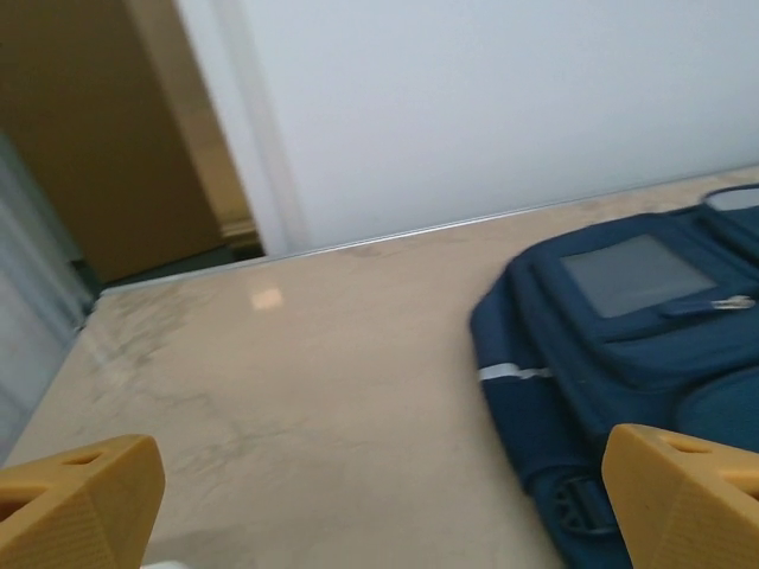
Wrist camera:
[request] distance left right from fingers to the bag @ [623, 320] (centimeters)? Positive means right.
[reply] 15.0
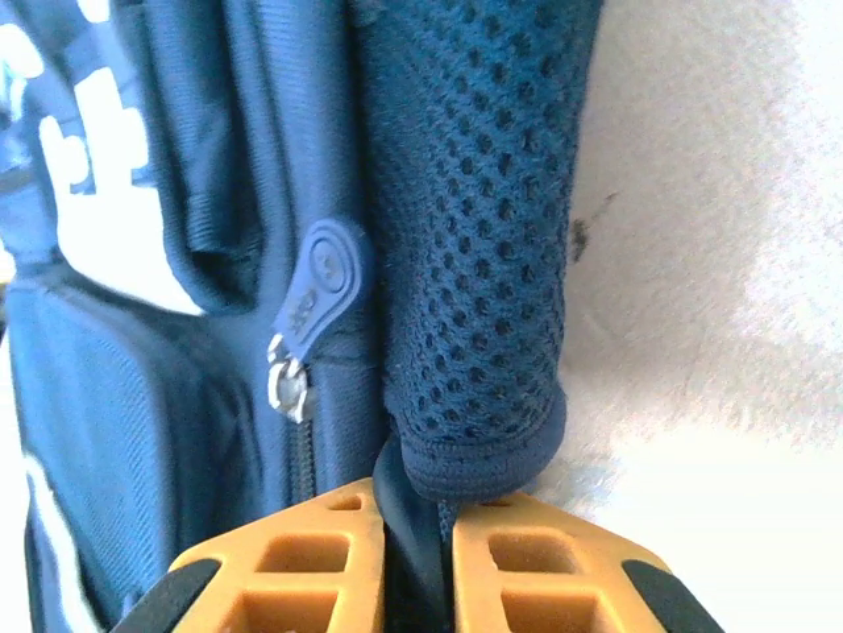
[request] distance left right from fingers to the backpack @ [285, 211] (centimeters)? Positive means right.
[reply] -2.9
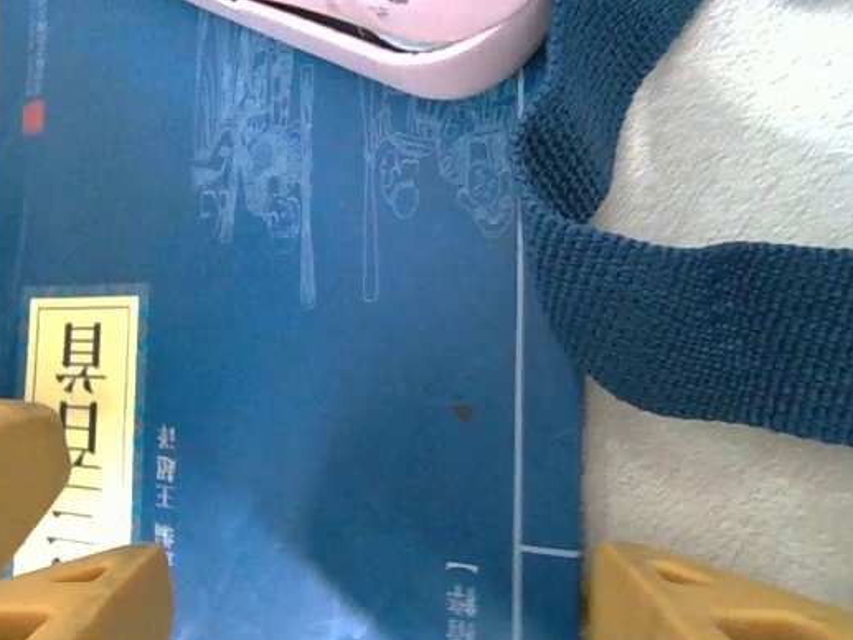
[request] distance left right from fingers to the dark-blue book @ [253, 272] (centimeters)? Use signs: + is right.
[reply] -2.5
